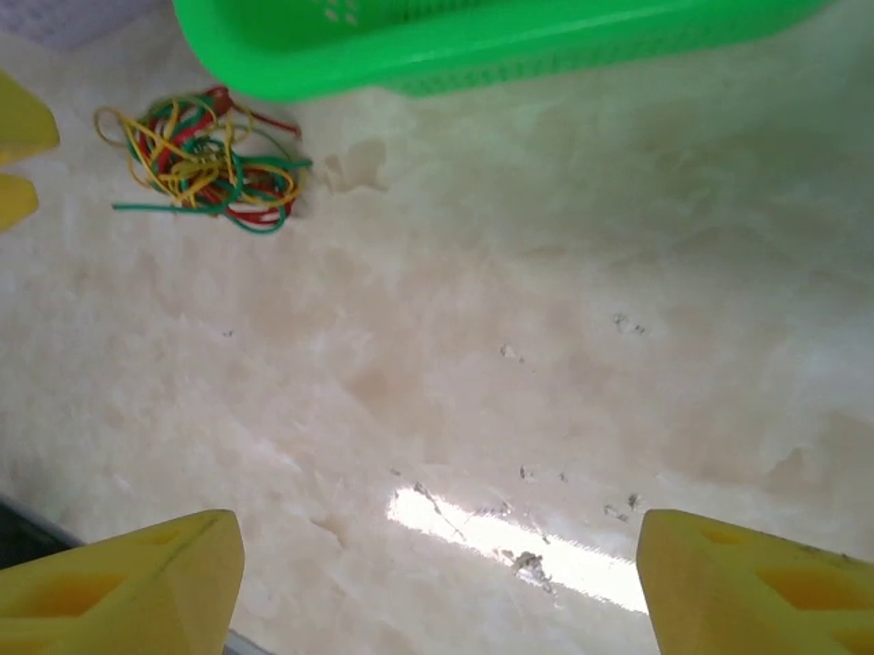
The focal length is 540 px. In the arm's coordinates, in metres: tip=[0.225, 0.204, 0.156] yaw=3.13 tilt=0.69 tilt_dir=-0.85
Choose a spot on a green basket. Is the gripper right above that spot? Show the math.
Green basket: at (271, 48)
Going straight down, the gripper lands at: (609, 432)
Gap right in the image ≈ -0.093 m
Gap up in the image ≈ 0.138 m
Image right, in the arm's axes = (cos(yaw), sin(yaw)) = (cos(3.13), sin(3.13)) = (-1.000, 0.012)
Image up, in the arm's axes = (-sin(yaw), cos(yaw)) = (-0.012, -1.000)
Move = gap right × image right + gap up × image up = -0.093 × (-1.000, 0.012) + 0.138 × (-0.012, -1.000) = (0.091, -0.139) m
New position = tip + move = (0.225, 0.204) + (0.091, -0.139) = (0.316, 0.065) m
Length of the move = √(0.091² + (-0.139)²) = 0.166 m
Lined up (within 0.02 m)? 0.166 ≥ 0.02, so no
